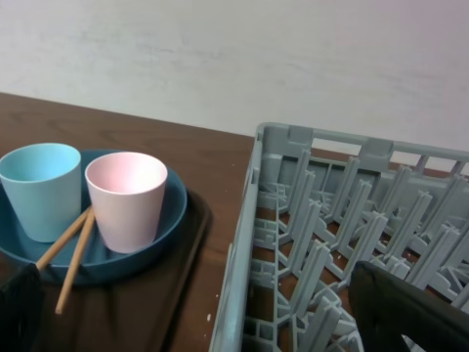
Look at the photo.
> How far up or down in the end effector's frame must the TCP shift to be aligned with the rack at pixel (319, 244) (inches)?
Down by 2.6 in.
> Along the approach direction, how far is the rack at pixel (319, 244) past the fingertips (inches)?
4.4 in.
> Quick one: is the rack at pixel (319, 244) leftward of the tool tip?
No.
